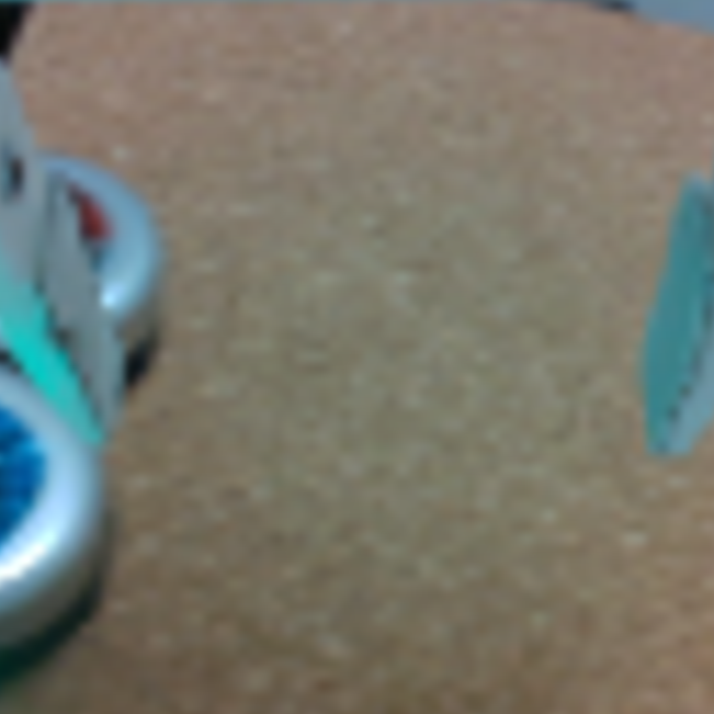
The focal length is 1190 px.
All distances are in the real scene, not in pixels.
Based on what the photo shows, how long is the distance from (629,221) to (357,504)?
153mm

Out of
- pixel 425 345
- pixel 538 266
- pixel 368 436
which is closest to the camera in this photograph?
pixel 368 436

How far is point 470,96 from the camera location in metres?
0.437

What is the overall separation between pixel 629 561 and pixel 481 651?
0.052 m

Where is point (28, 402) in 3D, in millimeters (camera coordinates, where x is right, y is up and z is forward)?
(-76, -11, 281)

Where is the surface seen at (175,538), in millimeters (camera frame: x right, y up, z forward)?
(-47, -47, 311)

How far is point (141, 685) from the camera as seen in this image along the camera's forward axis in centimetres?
28.7

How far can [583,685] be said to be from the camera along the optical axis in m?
0.302

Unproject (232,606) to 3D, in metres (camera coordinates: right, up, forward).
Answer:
(-0.031, -0.063, 0.302)

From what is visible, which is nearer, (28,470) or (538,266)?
(28,470)

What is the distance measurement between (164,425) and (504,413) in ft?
0.323

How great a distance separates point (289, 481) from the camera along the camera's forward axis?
0.326 m

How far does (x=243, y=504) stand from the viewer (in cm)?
32.0

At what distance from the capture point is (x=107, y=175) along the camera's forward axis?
1.091 feet

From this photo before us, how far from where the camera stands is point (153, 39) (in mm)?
429

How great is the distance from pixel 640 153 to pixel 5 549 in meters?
0.273

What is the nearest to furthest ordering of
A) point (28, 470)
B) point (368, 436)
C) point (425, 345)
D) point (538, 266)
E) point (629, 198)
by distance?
point (28, 470), point (368, 436), point (425, 345), point (538, 266), point (629, 198)

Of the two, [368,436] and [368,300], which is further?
[368,300]

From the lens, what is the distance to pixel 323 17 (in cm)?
45.2

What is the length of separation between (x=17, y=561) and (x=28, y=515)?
1.0cm

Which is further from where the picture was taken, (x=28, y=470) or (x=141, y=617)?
(x=141, y=617)

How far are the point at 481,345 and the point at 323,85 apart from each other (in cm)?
12.4

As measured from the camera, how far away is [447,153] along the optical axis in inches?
16.42
